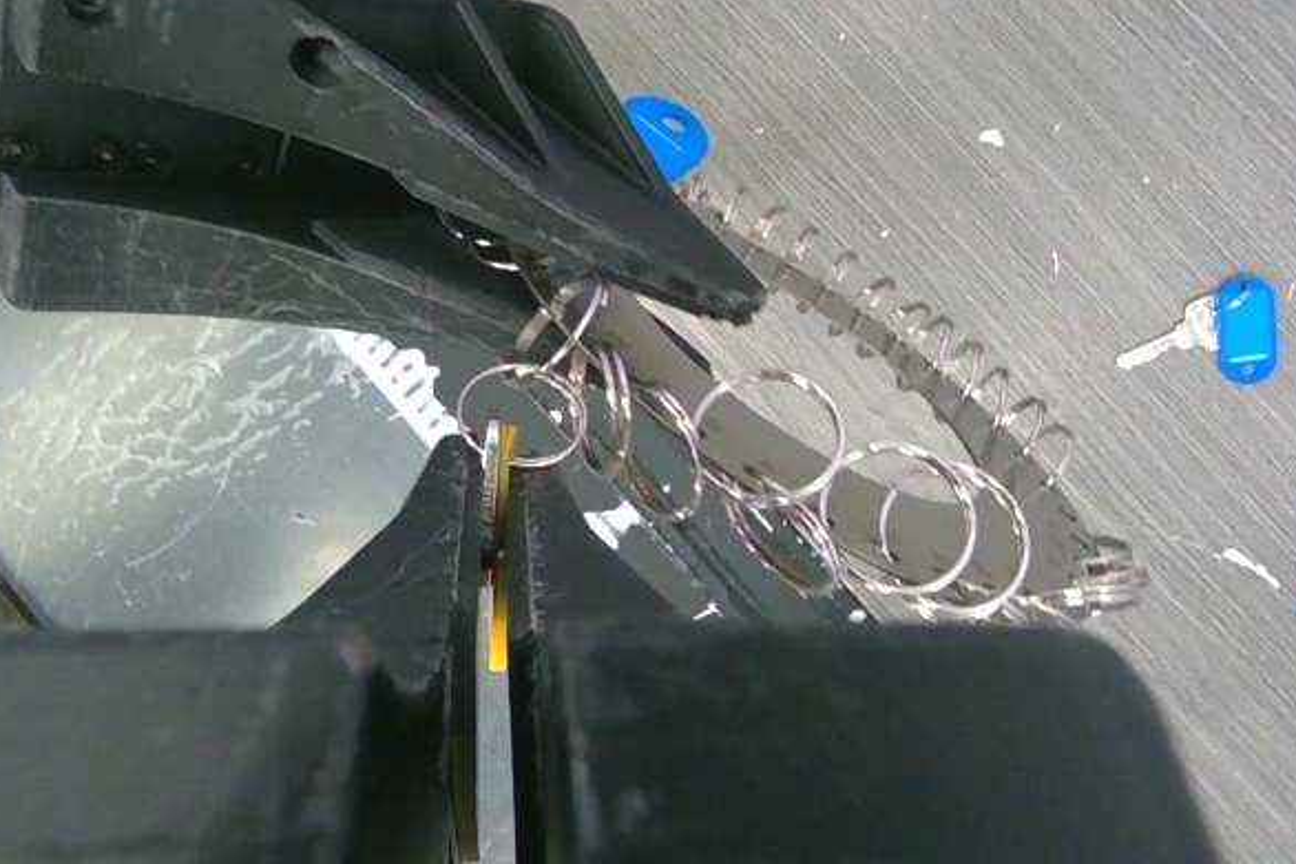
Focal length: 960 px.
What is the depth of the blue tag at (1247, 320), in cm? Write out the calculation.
Real size ≈ 5.0 cm
Opposite edges: (1247, 275), (1247, 383)
Size in the image = 383 − 275 = 108 px
Depth = focal length × real size / size in the image = 960 × 5.0 / 108 = 44.4 cm
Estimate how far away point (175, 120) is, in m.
0.165
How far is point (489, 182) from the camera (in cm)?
15.4
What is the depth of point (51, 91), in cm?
15.2
